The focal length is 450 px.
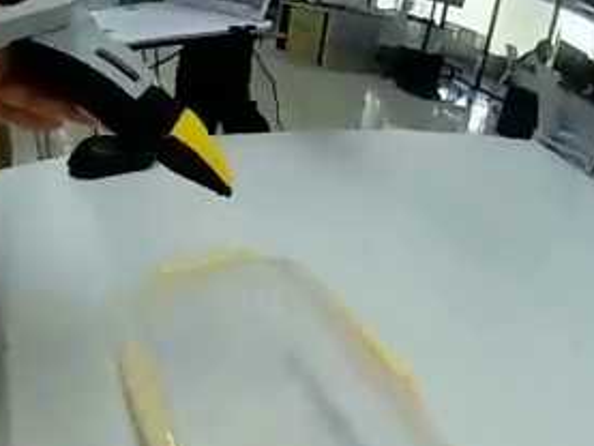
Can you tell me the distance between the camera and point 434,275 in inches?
15.69

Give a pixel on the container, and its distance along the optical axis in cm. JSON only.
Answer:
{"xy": [286, 427], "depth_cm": 23.9}

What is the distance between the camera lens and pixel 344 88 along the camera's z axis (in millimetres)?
3764

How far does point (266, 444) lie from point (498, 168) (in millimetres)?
640

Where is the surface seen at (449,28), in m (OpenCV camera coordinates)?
(1.697, -2.190, 4.499)

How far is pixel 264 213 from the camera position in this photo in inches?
17.39

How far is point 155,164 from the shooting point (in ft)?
1.658

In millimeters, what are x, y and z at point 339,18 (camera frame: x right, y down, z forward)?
(471, -2089, 4252)

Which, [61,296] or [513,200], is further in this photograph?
[513,200]

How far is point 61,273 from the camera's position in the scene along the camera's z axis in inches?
12.62

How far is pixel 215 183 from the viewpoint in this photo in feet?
0.776

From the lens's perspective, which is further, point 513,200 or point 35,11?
point 513,200

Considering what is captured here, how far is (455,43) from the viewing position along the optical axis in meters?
4.555

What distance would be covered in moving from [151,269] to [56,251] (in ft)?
0.287

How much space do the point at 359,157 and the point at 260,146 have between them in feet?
0.437

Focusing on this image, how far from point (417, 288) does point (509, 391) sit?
0.396 feet

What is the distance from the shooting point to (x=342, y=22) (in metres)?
4.290

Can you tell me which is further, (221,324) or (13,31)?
(221,324)
